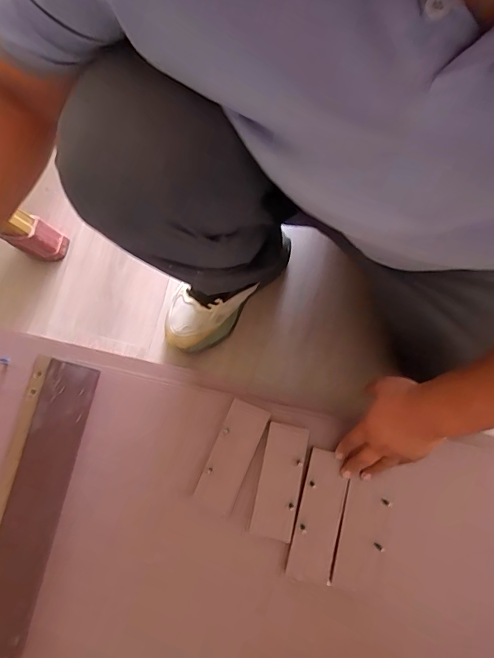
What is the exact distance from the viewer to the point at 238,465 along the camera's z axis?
2.016 ft

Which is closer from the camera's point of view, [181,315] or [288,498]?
[288,498]

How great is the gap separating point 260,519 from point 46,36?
0.60 metres

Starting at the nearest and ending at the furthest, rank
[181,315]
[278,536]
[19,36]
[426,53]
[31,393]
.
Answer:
[426,53] < [19,36] < [31,393] < [278,536] < [181,315]

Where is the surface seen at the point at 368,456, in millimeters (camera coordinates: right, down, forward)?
(164, 173, 554)

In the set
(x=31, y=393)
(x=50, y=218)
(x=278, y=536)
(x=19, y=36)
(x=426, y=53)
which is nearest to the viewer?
(x=426, y=53)

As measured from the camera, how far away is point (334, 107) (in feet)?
0.84

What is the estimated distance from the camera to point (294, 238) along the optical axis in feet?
2.58

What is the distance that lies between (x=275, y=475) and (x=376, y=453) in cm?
15.4

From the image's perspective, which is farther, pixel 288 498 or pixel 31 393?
pixel 288 498

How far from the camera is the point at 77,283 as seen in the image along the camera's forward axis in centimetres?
78.9

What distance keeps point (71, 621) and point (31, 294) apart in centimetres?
58.8

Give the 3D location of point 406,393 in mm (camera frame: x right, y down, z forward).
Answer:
(190, 77, 488)

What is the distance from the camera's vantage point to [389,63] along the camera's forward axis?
0.22 m

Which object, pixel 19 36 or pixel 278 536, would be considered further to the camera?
pixel 278 536

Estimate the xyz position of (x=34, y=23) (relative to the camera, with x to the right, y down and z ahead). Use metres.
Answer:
(-0.149, -0.214, 0.289)

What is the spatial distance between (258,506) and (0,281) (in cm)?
62.9

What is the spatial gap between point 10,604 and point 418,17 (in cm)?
73.7

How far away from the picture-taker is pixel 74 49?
0.985 feet

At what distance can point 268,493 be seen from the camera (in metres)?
0.61

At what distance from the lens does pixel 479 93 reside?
22.1cm

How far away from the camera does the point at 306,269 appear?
0.79m

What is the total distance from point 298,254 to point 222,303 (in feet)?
0.65
